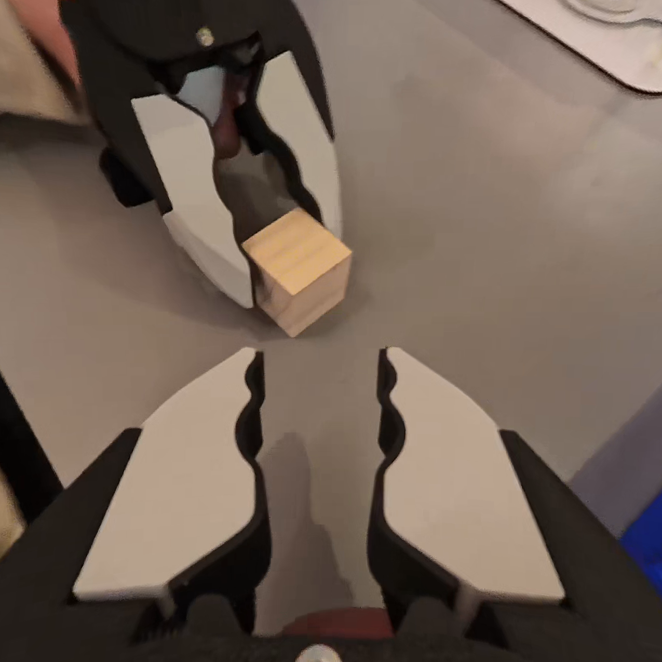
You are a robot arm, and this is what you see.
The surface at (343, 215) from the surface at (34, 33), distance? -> distance from the surface at (343, 215) to the surface at (34, 33) is roughly 180 mm
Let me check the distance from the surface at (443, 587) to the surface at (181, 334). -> The surface at (443, 587) and the surface at (181, 334) are 190 mm apart.
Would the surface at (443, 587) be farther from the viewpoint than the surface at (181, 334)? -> no
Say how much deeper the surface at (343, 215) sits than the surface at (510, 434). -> Relative to the camera, the surface at (343, 215) is deeper than the surface at (510, 434) by 183 mm.
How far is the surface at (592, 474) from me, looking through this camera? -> The surface at (592, 474) is at a depth of 201 mm.
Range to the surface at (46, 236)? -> Looking through the camera, the surface at (46, 236) is about 244 mm away.
